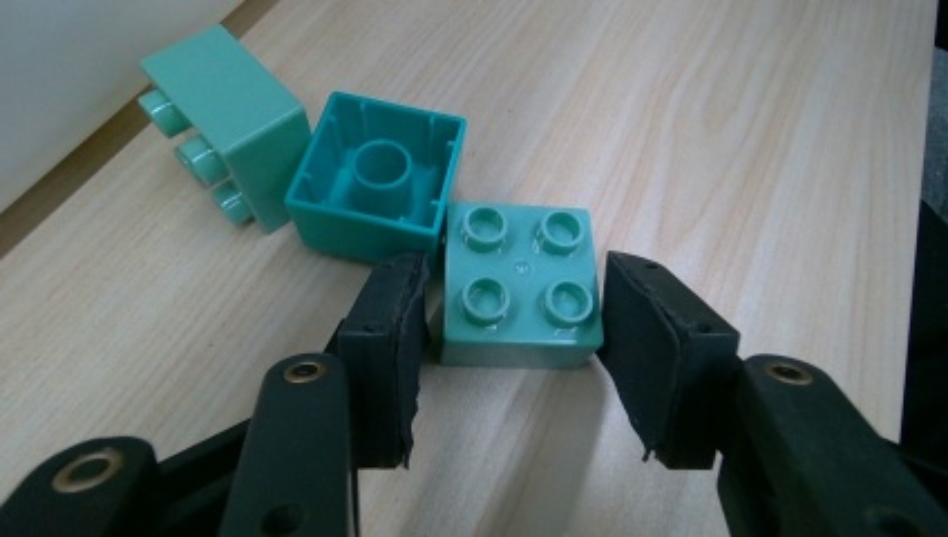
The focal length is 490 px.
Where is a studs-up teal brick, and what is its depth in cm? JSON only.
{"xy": [519, 287], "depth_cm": 9.2}
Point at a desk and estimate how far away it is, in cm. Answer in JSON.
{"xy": [727, 135], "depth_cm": 14.8}
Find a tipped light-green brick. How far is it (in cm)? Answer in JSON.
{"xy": [222, 110], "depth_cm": 9.5}
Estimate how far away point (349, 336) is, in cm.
6.8
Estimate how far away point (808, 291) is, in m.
0.127
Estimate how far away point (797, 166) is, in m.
0.145
